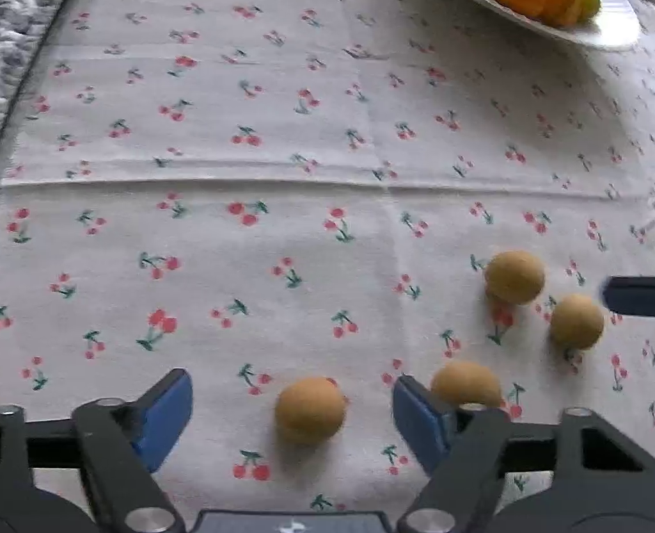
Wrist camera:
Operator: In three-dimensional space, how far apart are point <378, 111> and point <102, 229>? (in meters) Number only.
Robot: 0.158
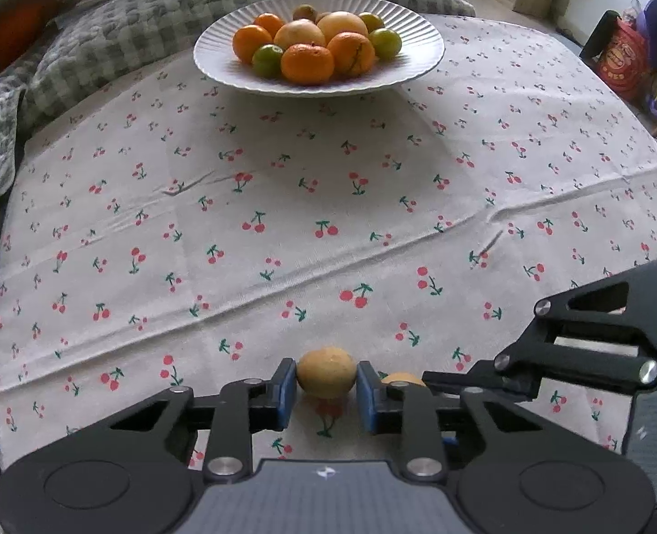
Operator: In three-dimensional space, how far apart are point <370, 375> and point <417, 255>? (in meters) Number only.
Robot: 0.091
